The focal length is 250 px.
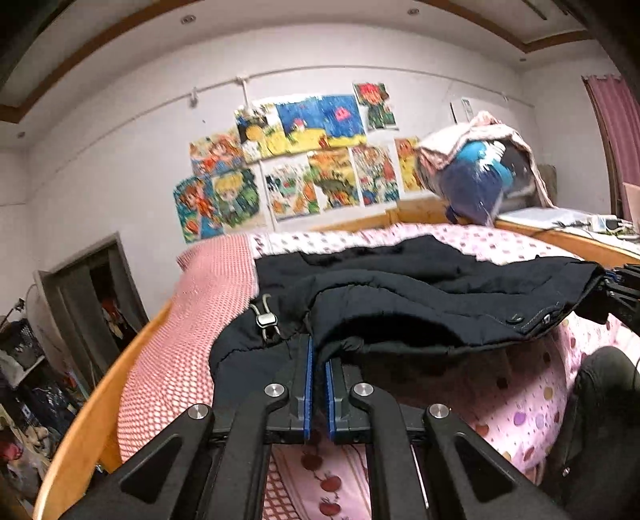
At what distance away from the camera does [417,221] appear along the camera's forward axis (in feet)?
4.00

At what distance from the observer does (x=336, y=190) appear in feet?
4.63

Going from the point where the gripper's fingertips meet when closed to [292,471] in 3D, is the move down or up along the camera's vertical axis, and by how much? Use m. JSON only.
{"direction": "down", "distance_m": 0.113}

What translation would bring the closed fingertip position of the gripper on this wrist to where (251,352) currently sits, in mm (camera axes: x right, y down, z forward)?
(-41, 13, 22)

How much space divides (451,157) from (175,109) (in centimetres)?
155.2

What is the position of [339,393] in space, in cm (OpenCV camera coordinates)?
(0.8, 3.8, 7.6)

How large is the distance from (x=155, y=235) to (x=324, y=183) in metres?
1.12

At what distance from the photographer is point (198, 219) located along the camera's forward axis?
4.383 feet

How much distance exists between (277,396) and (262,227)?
1.41m

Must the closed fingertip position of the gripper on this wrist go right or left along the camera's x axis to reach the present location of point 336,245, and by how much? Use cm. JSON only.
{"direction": "right", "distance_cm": 6.9}

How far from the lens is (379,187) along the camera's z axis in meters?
1.45

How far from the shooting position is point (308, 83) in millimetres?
1183

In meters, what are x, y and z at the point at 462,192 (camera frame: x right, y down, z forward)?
(0.520, -0.305, 0.727)

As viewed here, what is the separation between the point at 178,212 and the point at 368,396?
1.56 m

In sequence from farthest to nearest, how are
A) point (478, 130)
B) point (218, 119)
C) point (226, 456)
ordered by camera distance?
point (218, 119) > point (478, 130) > point (226, 456)

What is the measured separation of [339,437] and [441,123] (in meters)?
2.00

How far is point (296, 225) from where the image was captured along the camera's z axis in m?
1.44

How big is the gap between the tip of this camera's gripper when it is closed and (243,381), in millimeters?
53

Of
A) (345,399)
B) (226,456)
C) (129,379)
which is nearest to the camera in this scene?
(226,456)

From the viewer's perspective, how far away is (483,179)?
25.55 inches

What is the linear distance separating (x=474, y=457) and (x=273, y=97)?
1.64 meters

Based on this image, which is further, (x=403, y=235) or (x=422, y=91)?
(x=422, y=91)

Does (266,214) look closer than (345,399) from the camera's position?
No

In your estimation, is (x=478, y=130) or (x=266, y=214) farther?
(x=266, y=214)

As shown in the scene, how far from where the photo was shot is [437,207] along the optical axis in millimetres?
1051

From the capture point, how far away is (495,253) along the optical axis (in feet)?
1.62

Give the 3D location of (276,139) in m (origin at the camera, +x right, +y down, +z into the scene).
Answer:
(-0.231, -0.815, 1.267)
